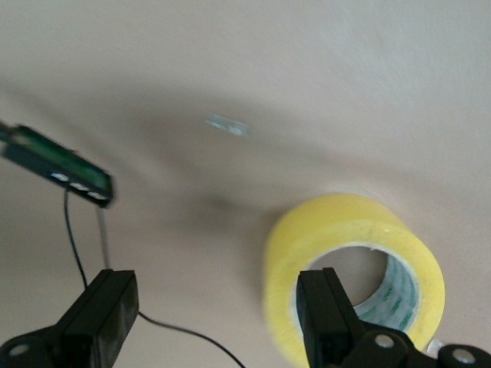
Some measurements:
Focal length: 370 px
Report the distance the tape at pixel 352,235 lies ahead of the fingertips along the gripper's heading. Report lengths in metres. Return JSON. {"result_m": 0.041}
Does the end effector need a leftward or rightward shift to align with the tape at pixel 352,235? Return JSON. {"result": "right"}
